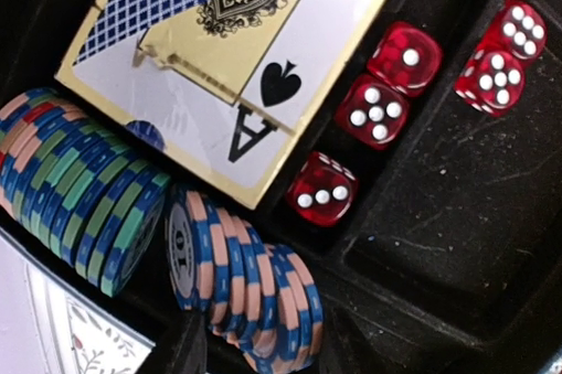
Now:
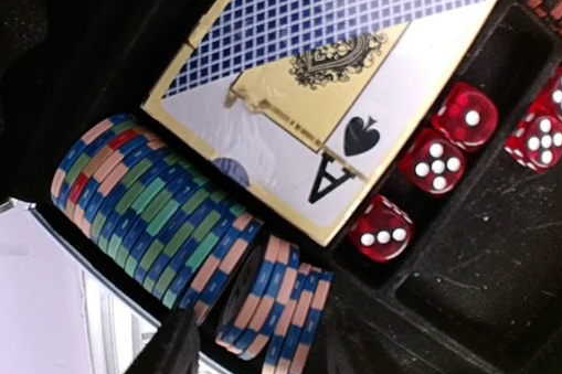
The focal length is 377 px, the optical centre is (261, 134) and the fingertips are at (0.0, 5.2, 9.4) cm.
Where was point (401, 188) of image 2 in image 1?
[341, 142]
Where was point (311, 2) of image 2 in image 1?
out of view
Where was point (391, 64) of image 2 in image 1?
[308, 3]
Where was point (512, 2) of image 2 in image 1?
out of view
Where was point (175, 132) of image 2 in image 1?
[87, 99]
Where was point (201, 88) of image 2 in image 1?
[109, 50]
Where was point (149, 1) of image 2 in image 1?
out of view
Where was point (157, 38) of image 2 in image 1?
[66, 4]
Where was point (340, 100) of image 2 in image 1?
[254, 47]
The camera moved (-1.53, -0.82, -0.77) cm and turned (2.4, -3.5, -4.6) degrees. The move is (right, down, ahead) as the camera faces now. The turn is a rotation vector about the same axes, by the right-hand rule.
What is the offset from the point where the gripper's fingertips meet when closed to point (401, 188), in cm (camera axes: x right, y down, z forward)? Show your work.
Same point in image 1: (341, 142)
Lens distortion: too large to triangulate
Depth ≈ 11.4 cm
Right of the camera ≈ 4.5 cm
Down from the camera ≈ 1.7 cm
Offset = (right, down, depth) - fingertips = (4.5, 1.7, 11.4) - (0.0, 5.2, 9.4) = (4.5, -3.5, 2.0) cm
Between the fingers? no
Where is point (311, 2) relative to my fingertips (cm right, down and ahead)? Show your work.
Same point in image 1: out of view, so can't triangulate
Depth ≈ 9.5 cm
Right of the camera ≈ 1.3 cm
Down from the camera ≈ -3.5 cm
Offset = (right, down, depth) - fingertips = (1.3, -3.5, 9.5) - (0.0, 5.2, 9.4) = (1.3, -8.7, 0.1) cm
Between the fingers? no
